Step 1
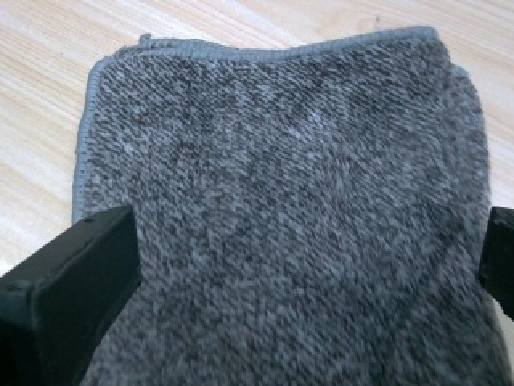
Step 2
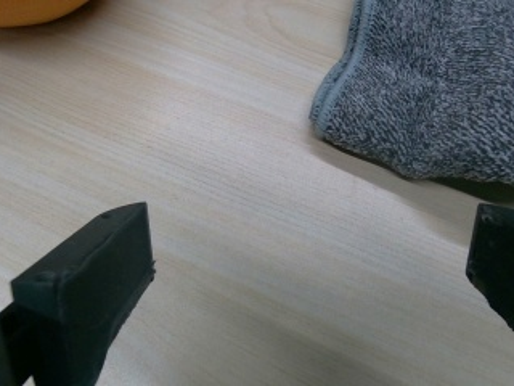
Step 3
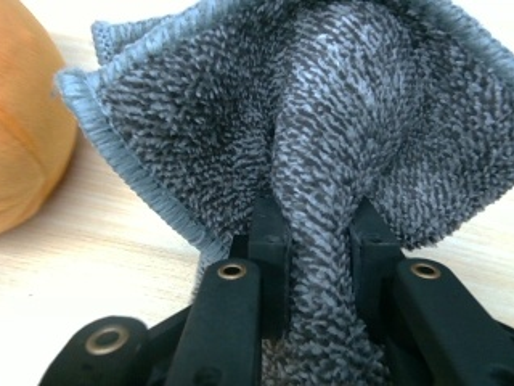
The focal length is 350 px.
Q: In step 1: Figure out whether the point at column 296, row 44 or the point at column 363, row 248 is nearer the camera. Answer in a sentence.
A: Checking the point at column 363, row 248 against the point at column 296, row 44, the one with less depth is the point at column 363, row 248.
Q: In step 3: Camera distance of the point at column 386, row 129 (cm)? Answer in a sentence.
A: The camera sees the point at column 386, row 129 at a depth of 9.0 cm.
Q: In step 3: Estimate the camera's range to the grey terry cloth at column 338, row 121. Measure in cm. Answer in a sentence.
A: The distance from the camera to the grey terry cloth at column 338, row 121 is 8.4 cm.
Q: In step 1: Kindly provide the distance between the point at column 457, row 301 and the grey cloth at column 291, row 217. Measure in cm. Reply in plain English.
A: Straight-line distance, the point at column 457, row 301 to the grey cloth at column 291, row 217: 5.8 cm.
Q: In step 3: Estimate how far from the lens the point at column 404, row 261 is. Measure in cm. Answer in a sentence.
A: From the lens, the point at column 404, row 261 is about 7.2 cm away.
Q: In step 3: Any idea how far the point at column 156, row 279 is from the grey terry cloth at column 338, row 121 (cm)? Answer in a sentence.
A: The point at column 156, row 279 and the grey terry cloth at column 338, row 121 sit about 10.9 cm from each other.
